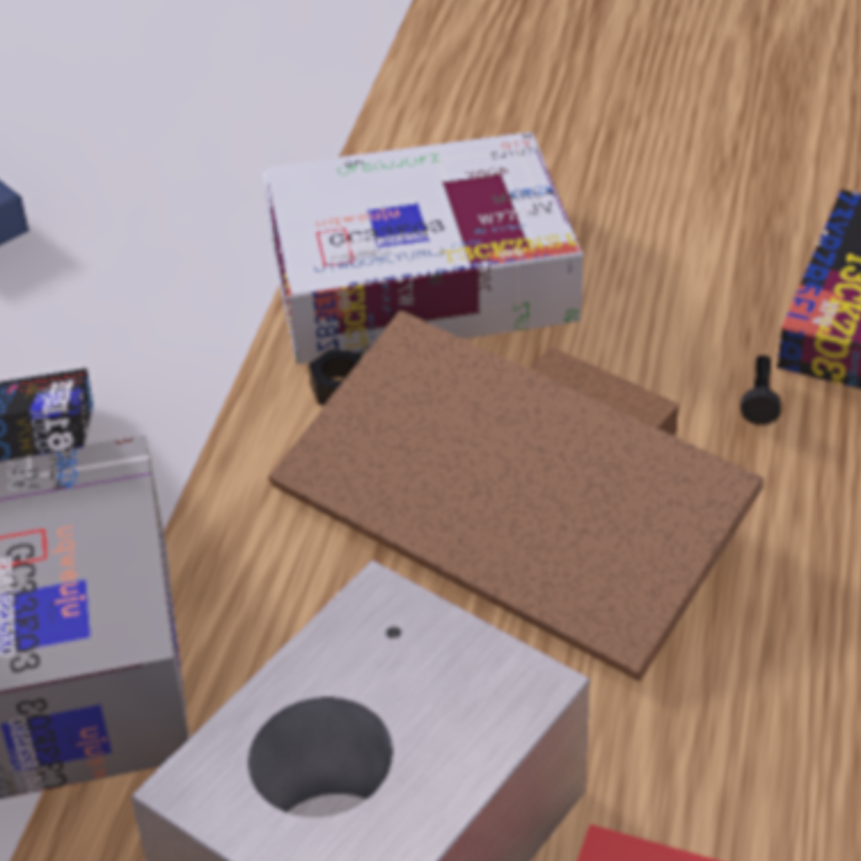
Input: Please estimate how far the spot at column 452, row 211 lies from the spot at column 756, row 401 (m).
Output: 0.135 m.
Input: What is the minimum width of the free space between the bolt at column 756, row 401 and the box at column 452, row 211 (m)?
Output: 0.067 m.
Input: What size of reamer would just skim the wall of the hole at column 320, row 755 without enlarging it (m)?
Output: 0.037 m.
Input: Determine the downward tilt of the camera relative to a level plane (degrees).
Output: 44°.
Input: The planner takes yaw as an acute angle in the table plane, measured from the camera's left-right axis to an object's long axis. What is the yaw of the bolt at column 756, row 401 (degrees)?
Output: 80°.
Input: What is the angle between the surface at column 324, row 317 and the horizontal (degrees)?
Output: 90°.
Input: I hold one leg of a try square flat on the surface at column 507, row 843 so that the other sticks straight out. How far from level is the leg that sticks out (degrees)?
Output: 0°.
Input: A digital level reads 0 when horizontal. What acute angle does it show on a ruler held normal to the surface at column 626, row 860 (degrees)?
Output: 90°.
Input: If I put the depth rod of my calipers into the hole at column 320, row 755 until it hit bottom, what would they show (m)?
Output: 0.043 m.
